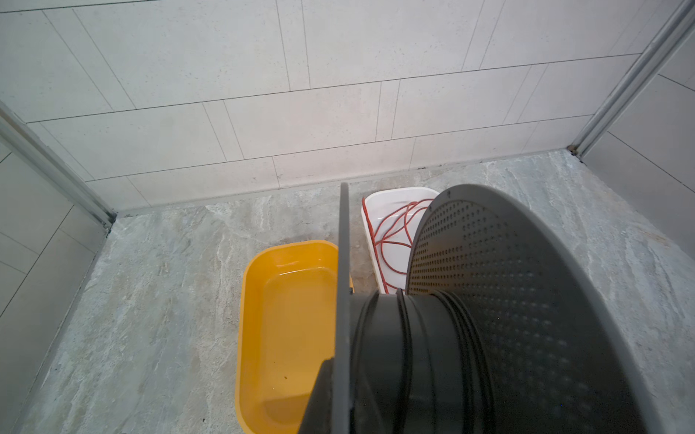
Q1. Tell me the distance from the viewpoint to the spot at pixel x=313, y=101. Measure in centimetres. A rough figure will do.
A1. 49

Q2. ok so the spot at pixel x=270, y=402 and the spot at pixel x=447, y=278, which one is further away from the camera in this shot
A2. spot at pixel x=270, y=402

Q3. How much distance separates the camera from the spot at pixel x=250, y=282? Measure in centimetres. A rough figure will do.
A3. 38

Q4. In terms of distance from the camera, does the spot at pixel x=127, y=352 exceed the spot at pixel x=70, y=226?
A4. no

Q5. Depth estimate for the spot at pixel x=499, y=62, please. Measure in centimetres. A rough figure will do.
A5. 51

Q6. Not the pixel distance, the real one: how far is the spot at pixel x=447, y=278 from the spot at pixel x=70, y=226? Measure in centimetres. A rough figure will do.
A6. 70

